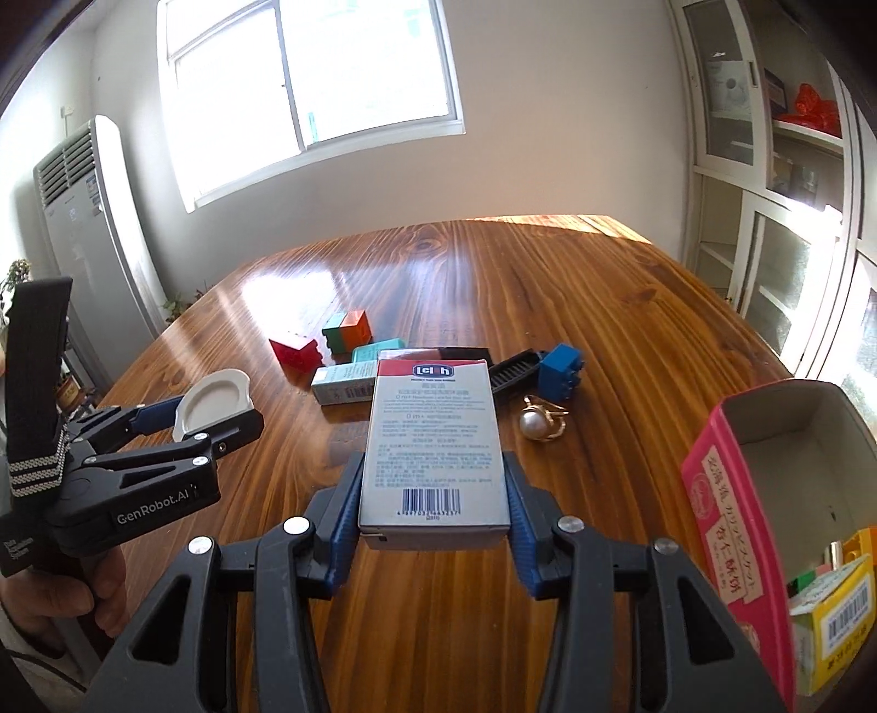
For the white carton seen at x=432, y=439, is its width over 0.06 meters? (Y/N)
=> N
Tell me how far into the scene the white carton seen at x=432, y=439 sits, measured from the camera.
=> ~0.112 meters
